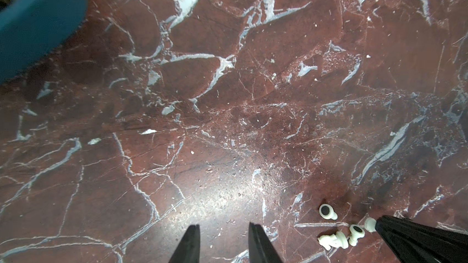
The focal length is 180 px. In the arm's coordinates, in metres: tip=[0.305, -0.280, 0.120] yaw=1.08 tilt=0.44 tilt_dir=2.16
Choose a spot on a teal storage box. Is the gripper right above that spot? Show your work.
Teal storage box: pixel (8, 43)
Spot straight below the gripper: (202, 169)
Gap right in the picture ≈ -0.124 m
Gap up in the picture ≈ 0.099 m
Picture right, in the arm's axes = (cos(yaw), sin(yaw)) = (cos(1.08), sin(1.08)) = (0.471, 0.882)
Picture up, in the arm's axes = (-sin(yaw), cos(yaw)) = (-0.882, 0.471)
Move = gap right * picture right + gap up * picture up = -0.124 * (0.471, 0.882) + 0.099 * (-0.882, 0.471) = (-0.146, -0.063) m
Goal = tip + move = (0.305, -0.280) + (-0.146, -0.063) = (0.159, -0.343) m
Length of the move = sqrt((-0.146)^2 + (-0.063)^2) = 0.159 m
Lined up (within 0.02 m)? 0.159 >= 0.02, so no
